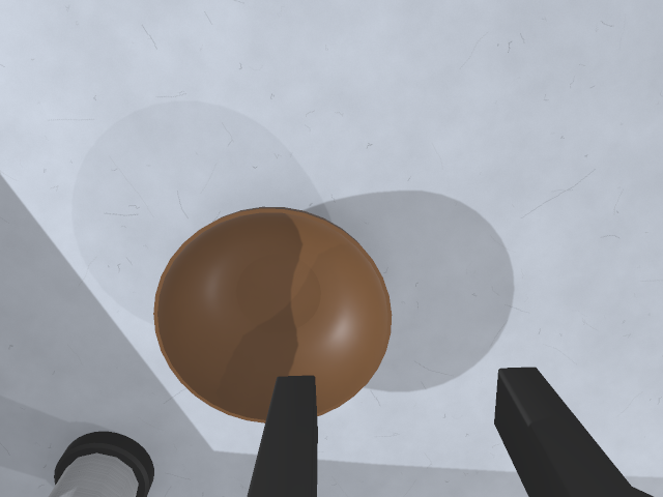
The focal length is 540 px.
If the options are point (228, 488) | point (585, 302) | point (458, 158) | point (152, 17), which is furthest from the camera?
point (228, 488)

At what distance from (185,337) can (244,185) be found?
136 millimetres

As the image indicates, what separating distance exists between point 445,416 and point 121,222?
0.349 metres

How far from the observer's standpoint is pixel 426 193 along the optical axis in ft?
1.488

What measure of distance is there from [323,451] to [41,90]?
0.406m

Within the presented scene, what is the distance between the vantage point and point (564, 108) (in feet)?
1.424

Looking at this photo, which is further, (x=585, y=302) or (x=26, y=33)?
(x=585, y=302)

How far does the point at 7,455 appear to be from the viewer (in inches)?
20.78

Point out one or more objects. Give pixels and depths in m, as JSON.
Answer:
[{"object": "bowl", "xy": [271, 311], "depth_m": 0.481}]

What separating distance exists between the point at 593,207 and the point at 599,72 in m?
0.110

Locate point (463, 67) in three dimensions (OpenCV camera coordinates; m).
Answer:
(0.103, -0.141, 0.422)

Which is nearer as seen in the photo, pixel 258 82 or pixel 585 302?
pixel 258 82

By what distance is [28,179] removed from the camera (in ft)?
1.453

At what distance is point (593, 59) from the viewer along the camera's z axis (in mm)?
423

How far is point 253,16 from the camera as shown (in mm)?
407

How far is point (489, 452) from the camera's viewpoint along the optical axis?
0.539 m

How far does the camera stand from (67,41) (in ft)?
1.346

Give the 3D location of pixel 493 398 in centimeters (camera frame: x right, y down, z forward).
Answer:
(15.5, 14.4, 51.9)
